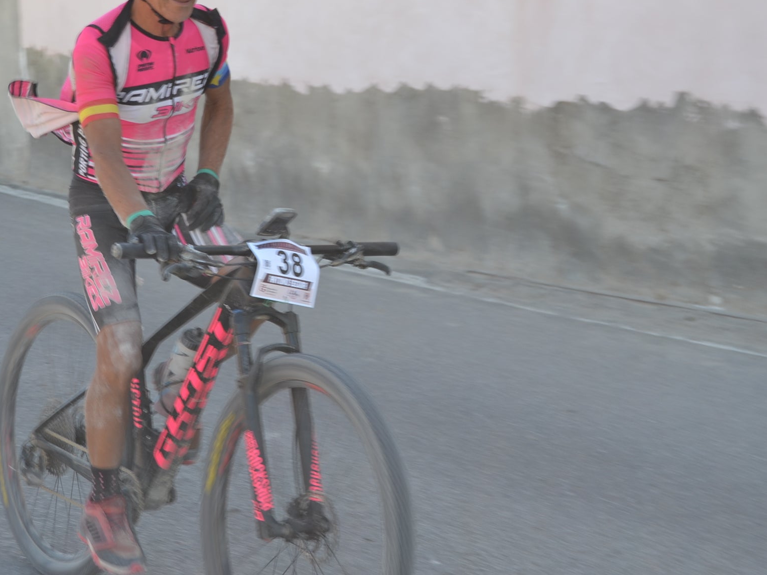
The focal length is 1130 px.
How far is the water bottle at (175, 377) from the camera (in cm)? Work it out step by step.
Opposite edges: (197, 327), (158, 413)
Actual span ≈ 27.2 cm
Span in the image = sqrt((197 - 158)^2 + (413 - 327)^2) = 94 px
Depth = focal length * actual span / span in the image = 1130 * 27.2 / 94 = 327.0 cm
